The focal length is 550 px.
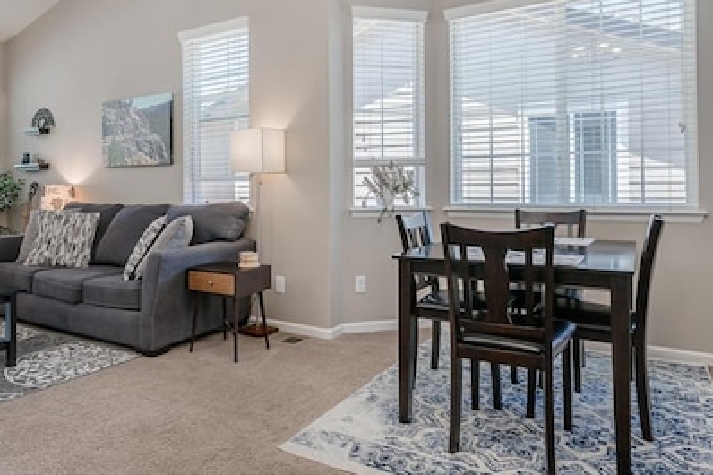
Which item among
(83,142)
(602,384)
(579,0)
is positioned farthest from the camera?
(83,142)

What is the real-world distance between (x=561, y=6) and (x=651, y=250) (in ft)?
7.33

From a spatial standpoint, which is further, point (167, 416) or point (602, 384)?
point (602, 384)

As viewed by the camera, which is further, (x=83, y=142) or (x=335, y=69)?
(x=83, y=142)

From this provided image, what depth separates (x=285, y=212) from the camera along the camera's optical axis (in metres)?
4.24

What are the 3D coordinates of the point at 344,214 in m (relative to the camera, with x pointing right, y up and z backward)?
(-0.11, 0.19, -4.24)

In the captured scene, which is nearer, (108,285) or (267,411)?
(267,411)

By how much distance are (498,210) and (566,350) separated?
1765mm

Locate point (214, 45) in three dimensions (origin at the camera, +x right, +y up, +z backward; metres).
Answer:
(-1.25, 1.68, -4.56)

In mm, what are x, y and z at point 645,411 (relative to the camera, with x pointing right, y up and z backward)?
(1229, -736, -2580)

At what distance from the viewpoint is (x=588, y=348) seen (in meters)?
4.01

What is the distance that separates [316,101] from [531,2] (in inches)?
67.5

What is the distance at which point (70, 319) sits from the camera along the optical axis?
382 centimetres

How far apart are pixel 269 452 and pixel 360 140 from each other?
102 inches

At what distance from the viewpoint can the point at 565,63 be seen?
13.1 feet

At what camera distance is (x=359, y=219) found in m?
4.28

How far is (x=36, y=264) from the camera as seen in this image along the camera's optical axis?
14.2ft

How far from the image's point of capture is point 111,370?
3262mm

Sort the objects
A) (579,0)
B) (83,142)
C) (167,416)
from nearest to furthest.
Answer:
(167,416) → (579,0) → (83,142)

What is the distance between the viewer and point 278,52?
4153mm

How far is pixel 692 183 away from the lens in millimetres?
3678

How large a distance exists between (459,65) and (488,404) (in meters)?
2.60

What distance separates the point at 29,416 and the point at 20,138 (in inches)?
174
